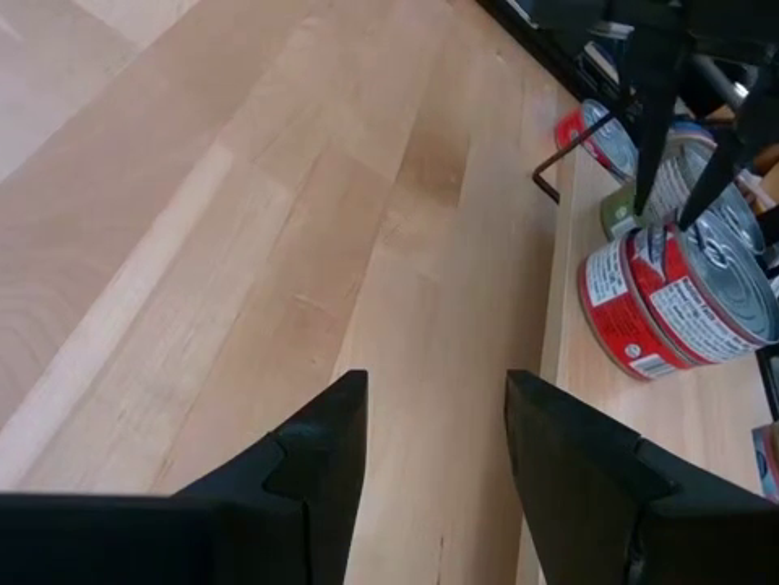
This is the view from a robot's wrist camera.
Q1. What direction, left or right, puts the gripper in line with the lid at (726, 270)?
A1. right

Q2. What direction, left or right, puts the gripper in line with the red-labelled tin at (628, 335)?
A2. right

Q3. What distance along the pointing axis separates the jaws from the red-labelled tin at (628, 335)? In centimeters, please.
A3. 16.4

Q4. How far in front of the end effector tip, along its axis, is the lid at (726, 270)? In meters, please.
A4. 0.164

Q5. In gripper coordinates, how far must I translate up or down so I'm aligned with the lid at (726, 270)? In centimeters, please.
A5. 2.3 down

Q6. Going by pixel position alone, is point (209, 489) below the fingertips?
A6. yes

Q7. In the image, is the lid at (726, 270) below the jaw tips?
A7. no

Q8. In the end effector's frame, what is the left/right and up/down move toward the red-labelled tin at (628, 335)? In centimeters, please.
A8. 11.7 right / 6.0 down

